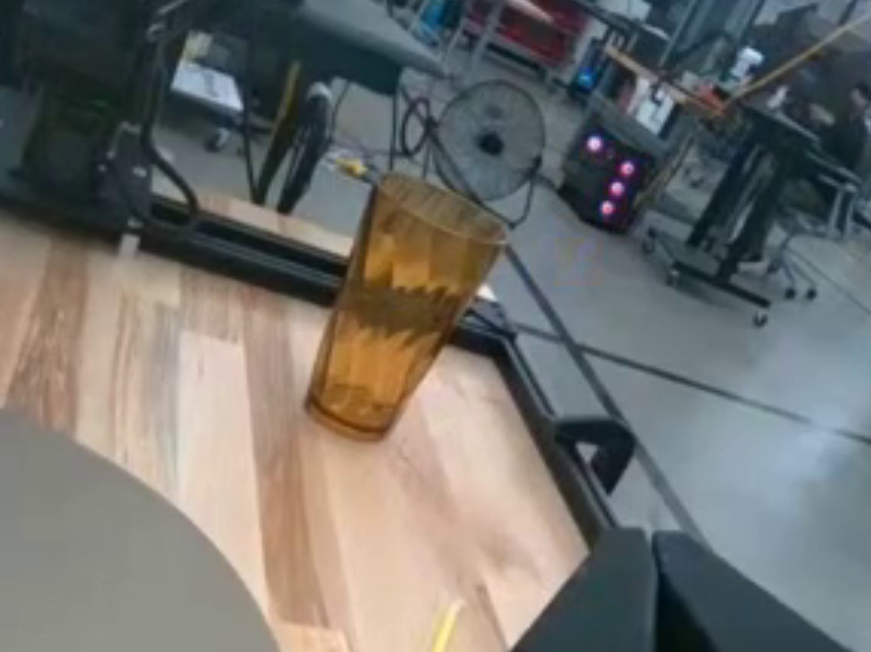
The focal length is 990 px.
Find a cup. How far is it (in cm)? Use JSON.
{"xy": [427, 242], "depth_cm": 58.1}
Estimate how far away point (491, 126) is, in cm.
443.5
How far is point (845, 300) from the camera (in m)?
6.153
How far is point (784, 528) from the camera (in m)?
3.023
